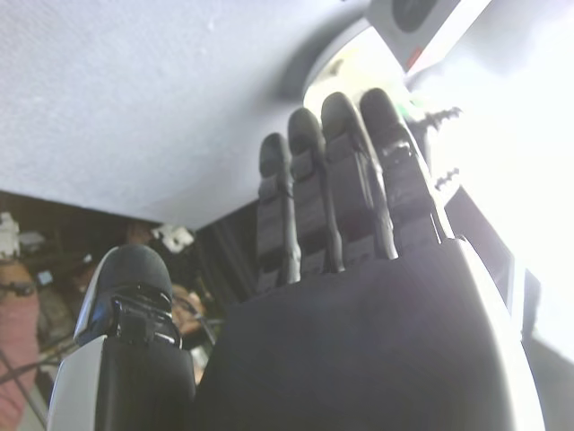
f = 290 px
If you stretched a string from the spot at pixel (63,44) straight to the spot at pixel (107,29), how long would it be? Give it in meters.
The distance is about 0.028 meters.
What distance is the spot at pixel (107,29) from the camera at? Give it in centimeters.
Close to 18.7 centimeters.
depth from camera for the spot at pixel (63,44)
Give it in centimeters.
About 18.0 centimeters from the camera.
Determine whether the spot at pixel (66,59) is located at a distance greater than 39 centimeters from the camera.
no
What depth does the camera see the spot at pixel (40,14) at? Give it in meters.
The depth is 0.157 meters.
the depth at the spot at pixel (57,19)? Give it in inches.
That's 6.5 inches.
